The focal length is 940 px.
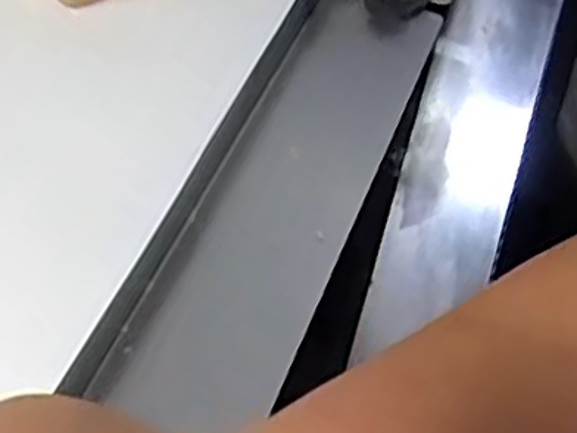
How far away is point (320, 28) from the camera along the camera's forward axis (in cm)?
58.4

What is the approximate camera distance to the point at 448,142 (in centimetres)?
61.5

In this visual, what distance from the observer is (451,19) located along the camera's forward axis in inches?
24.19

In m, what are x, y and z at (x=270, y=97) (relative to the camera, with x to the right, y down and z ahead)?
(-0.011, -0.074, 0.586)

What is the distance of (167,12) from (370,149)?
163 mm

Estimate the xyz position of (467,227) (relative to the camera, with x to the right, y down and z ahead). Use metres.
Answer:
(0.115, 0.007, 0.604)

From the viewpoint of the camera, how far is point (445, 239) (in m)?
0.607

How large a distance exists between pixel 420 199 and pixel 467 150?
0.045 meters

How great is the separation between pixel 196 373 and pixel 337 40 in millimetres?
223

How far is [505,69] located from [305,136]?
145 mm

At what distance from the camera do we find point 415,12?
58.4 cm

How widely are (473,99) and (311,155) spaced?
4.60 inches

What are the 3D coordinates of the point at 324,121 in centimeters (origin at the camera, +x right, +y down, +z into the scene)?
(2.3, -6.0, 59.2)

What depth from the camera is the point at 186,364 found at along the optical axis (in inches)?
23.11

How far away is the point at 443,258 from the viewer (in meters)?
0.605

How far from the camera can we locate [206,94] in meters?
0.620

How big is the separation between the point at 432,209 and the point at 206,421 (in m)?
0.194

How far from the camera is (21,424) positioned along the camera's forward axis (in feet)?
0.736
